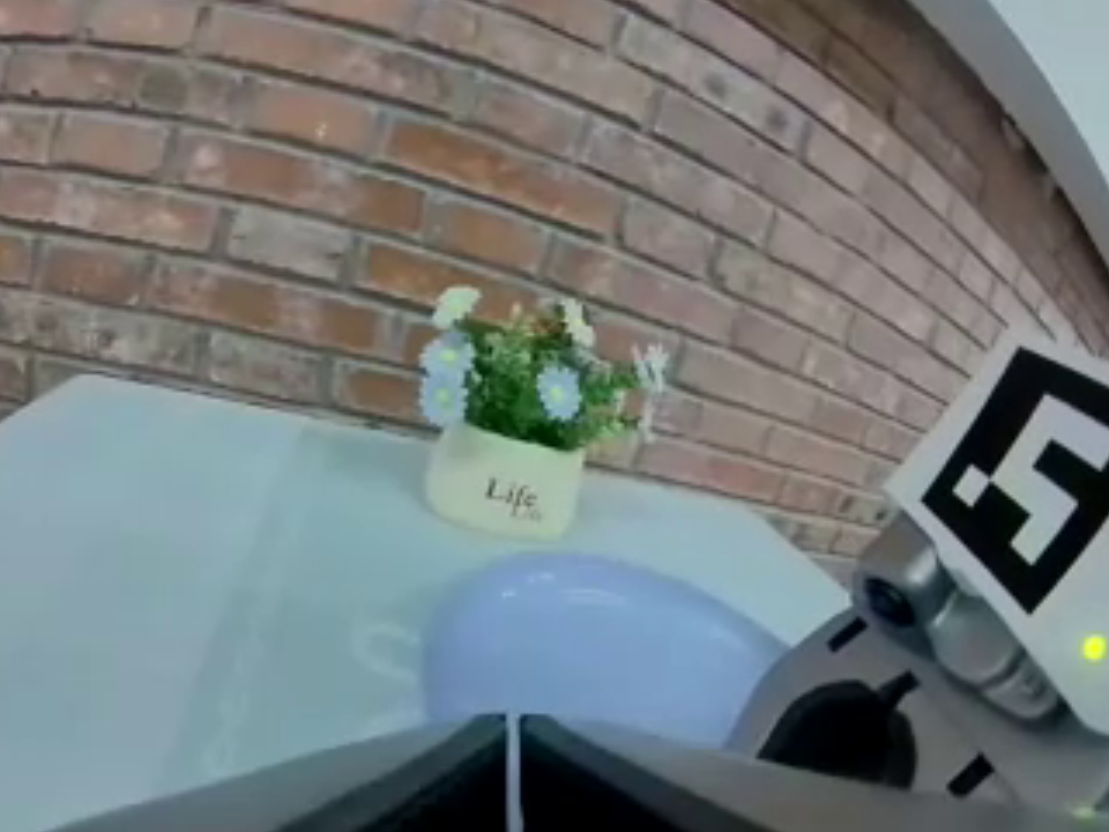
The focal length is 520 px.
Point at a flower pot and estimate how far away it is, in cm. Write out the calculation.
Position in the image: (483, 480)
Edge pixels: (428, 466), (576, 502)
Span in pixels = √((576 − 428)² + (502 − 466)²) = 152 px
Real span ≈ 11.6 cm
Depth = focal length × real span / span in pixels = 520 × 11.6 / 152 = 39.7 cm
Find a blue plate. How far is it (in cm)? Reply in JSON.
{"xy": [566, 636], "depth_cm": 29.4}
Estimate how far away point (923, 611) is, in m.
0.115
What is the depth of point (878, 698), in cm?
12.9
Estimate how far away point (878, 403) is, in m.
0.664
